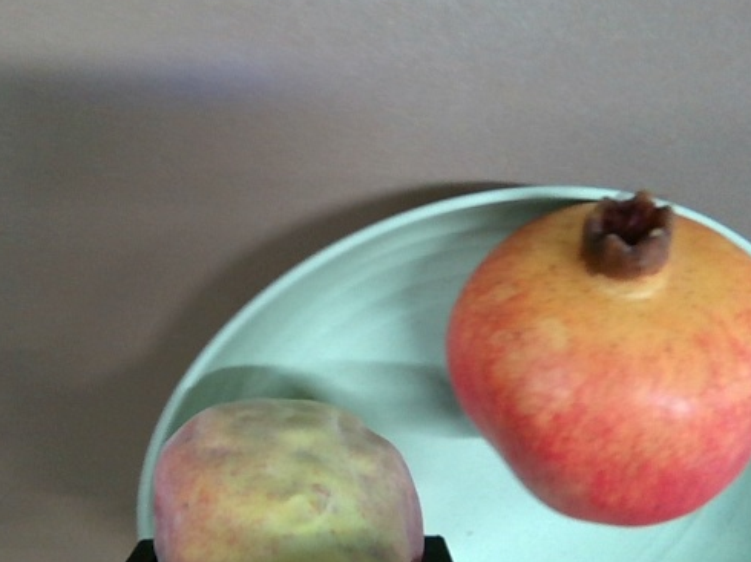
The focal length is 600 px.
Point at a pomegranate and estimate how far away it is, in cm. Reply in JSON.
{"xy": [623, 371], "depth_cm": 11.3}
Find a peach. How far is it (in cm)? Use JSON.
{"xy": [285, 552], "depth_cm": 11.8}
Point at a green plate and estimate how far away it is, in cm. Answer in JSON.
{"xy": [344, 325], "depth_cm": 17.0}
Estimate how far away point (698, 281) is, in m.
0.114
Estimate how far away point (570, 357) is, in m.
0.115
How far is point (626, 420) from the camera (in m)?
0.114
